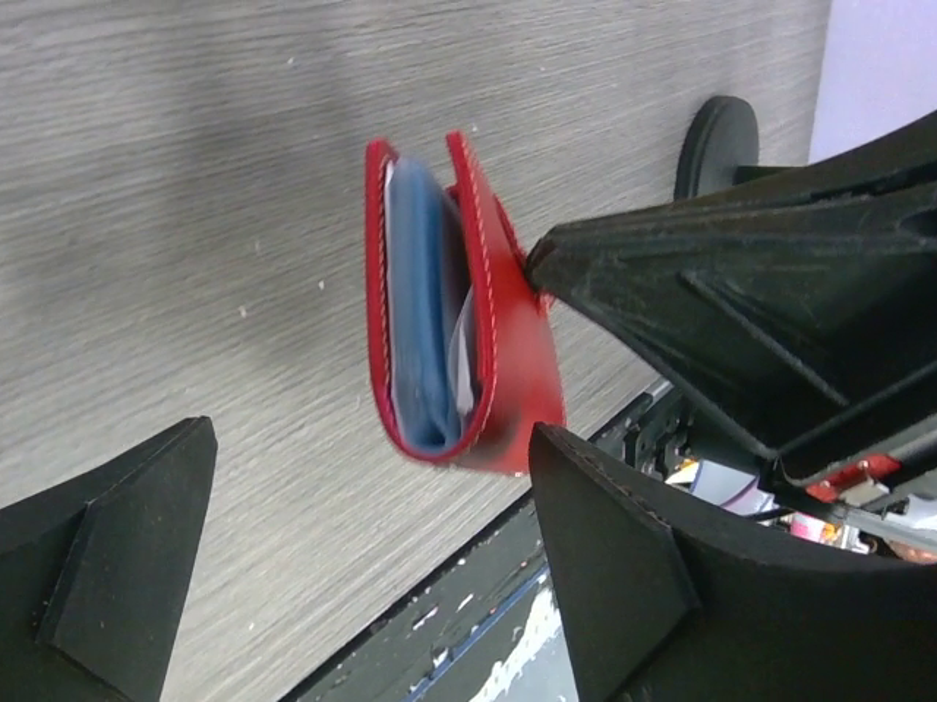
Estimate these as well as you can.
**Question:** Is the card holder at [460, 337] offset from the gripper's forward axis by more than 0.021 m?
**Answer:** Yes

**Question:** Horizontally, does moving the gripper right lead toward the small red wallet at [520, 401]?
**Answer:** Yes

